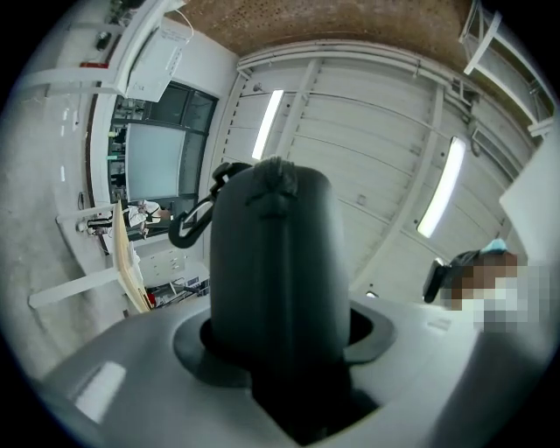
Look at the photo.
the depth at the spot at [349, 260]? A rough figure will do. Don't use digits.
One hundred eighty-four centimetres.
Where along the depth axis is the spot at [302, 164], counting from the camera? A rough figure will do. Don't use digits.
One hundred ninety centimetres.
